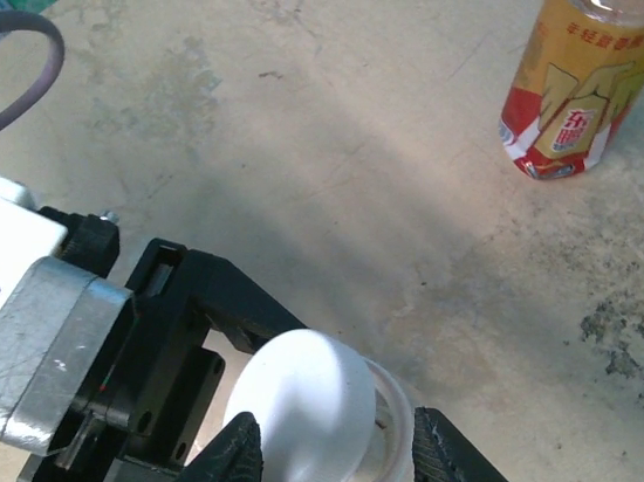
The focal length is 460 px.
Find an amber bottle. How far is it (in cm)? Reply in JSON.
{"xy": [577, 95], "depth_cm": 25.4}
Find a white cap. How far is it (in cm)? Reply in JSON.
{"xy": [309, 422], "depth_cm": 10.0}
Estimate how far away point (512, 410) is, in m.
0.288
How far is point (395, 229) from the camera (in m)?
0.341
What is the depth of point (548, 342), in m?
0.299
